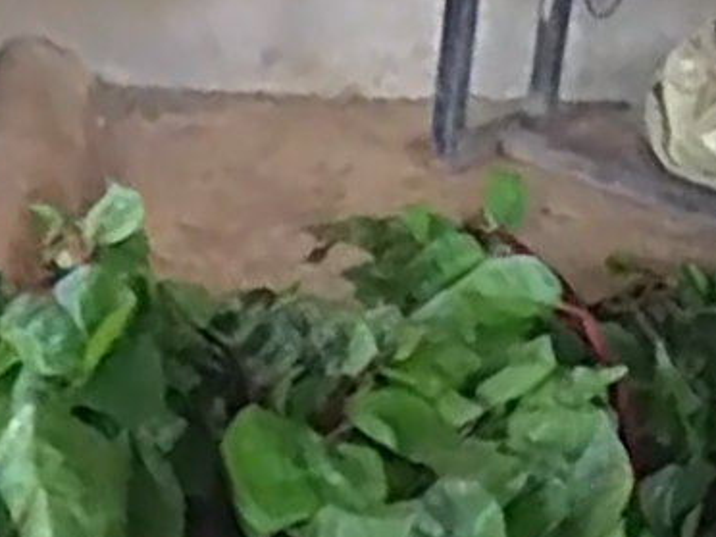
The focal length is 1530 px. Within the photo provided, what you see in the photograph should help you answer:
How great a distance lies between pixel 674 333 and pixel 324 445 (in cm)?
34.6

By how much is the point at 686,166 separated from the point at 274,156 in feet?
1.351

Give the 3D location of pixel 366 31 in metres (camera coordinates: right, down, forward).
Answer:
(0.010, -0.257, 1.667)

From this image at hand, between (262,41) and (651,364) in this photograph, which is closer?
(651,364)

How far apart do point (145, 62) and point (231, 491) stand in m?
1.178

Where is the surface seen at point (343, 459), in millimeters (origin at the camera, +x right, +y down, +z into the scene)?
(-5, 71, 576)

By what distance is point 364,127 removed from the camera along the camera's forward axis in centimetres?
160.6

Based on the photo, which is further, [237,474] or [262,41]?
[262,41]

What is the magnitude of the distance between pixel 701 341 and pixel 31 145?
77.8 cm

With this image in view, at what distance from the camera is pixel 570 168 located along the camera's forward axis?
154.4 centimetres

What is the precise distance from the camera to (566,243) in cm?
138.4

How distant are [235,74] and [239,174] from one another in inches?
9.31

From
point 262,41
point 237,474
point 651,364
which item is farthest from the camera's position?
point 262,41

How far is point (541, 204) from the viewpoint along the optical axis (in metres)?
1.452

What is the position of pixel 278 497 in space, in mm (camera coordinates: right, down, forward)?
(-29, 83, 563)

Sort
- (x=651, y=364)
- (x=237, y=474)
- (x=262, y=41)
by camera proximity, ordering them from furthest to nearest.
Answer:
(x=262, y=41), (x=651, y=364), (x=237, y=474)

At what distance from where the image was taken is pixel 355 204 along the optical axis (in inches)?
58.39

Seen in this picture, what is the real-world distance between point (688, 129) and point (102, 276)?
3.463 feet

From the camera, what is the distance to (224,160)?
153.3cm

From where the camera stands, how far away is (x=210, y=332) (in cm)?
65.7

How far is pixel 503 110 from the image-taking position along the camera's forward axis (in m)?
1.663

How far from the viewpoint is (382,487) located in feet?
1.866
